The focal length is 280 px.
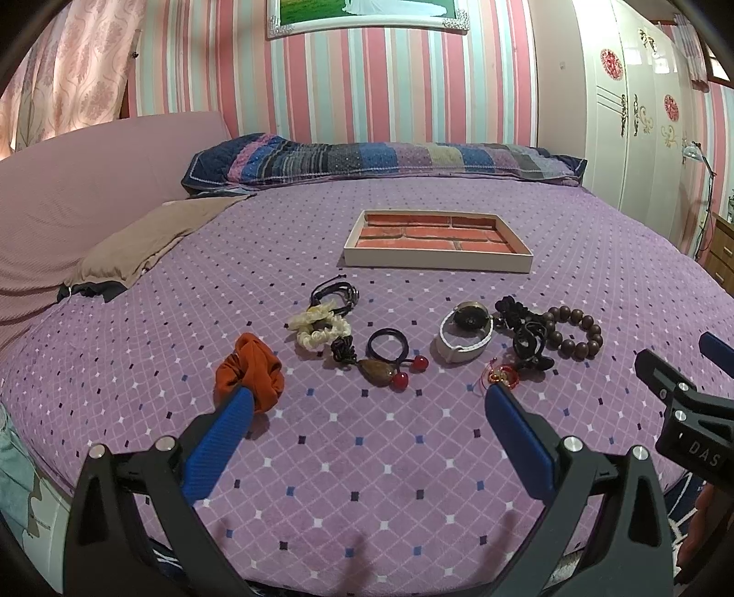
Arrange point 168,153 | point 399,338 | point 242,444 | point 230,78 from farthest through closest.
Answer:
point 230,78 > point 168,153 > point 399,338 > point 242,444

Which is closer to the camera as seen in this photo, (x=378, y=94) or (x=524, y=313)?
(x=524, y=313)

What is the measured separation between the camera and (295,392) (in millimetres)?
268

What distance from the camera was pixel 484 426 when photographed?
0.752ft

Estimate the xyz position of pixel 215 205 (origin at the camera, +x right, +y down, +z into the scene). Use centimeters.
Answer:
(-59.1, -37.4, 94.4)

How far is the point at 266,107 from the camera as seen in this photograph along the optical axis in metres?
1.542

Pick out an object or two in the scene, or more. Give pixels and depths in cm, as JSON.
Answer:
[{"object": "bed", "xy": [367, 481], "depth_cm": 19.8}, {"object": "orange scrunchie", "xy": [250, 369], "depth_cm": 21.2}, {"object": "empty tray", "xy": [436, 261], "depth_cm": 45.8}]

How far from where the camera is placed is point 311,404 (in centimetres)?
25.8

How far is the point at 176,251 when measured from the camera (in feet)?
2.138

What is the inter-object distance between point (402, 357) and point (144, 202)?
127.9 cm

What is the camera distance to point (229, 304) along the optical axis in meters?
0.399

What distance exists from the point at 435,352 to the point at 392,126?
1823mm

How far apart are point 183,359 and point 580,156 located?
6.450 ft

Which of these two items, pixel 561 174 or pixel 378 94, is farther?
pixel 378 94

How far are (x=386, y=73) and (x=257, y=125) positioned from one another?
0.967 meters

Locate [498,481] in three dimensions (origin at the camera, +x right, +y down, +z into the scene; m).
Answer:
(0.111, 0.153, 0.185)

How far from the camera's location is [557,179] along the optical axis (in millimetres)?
1206

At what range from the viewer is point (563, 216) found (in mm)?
736
